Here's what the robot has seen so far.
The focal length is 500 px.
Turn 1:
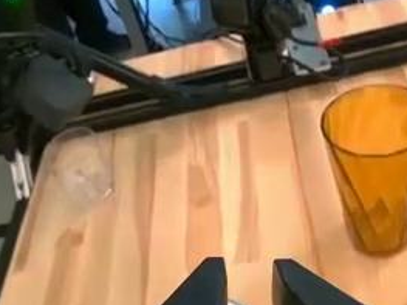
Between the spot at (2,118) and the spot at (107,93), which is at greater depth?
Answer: the spot at (107,93)
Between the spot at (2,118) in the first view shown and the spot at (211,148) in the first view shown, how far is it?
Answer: 29.3 cm
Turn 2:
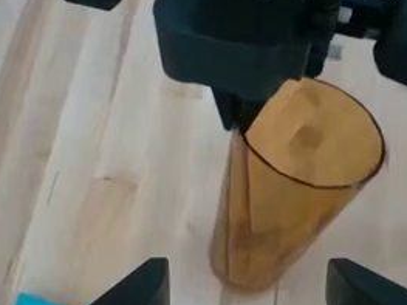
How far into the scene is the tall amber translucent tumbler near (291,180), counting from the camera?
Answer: 26.4 cm
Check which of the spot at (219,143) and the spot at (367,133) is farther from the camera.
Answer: the spot at (219,143)
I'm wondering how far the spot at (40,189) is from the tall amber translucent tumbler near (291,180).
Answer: 27.9 cm
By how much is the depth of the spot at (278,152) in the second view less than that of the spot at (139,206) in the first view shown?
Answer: 31.2 cm
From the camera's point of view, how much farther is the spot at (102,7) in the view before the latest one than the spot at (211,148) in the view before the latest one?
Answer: 123.5 cm
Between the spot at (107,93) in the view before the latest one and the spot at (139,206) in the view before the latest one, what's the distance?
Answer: 25.0 cm
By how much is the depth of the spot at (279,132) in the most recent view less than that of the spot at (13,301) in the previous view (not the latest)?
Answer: 26.1 cm
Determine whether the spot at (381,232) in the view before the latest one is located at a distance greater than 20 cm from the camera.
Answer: yep
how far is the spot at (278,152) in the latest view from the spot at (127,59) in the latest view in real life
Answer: 24.5 cm
